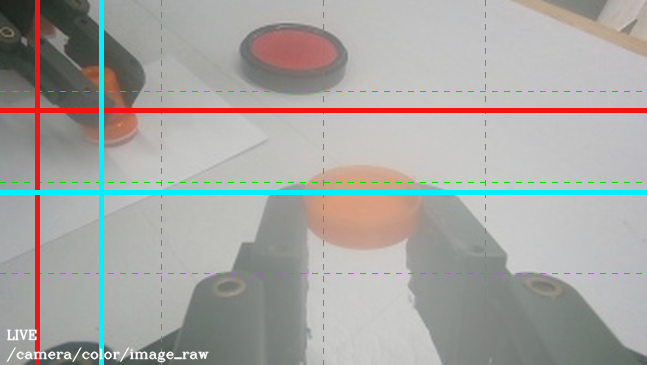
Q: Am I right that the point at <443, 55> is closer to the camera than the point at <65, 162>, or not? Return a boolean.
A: false
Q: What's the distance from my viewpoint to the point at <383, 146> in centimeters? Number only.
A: 22.9
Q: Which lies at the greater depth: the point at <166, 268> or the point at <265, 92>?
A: point at <265, 92>
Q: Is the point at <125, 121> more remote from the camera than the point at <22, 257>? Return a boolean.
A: true
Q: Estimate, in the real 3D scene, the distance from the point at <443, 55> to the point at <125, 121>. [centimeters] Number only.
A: 22.3
